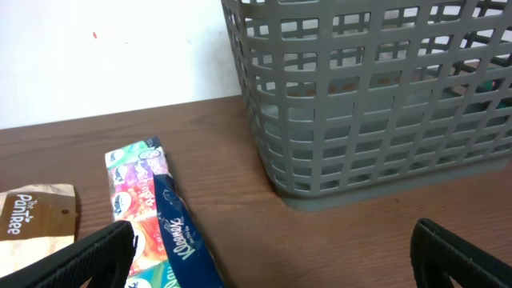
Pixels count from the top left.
the long Kleenex tissue pack at pixel (173, 261) lateral offset from the fingertips: 7 cm left
fingertip-to-tan Pantree pouch at pixel (38, 212) lateral offset: 26 cm left
wrist frame vert delta from the gripper's centerline to the long Kleenex tissue pack at pixel (173, 261): 10 cm down
